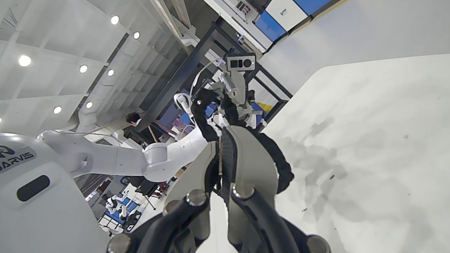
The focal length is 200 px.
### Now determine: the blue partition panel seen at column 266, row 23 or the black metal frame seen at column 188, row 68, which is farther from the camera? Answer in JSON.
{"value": "blue partition panel"}

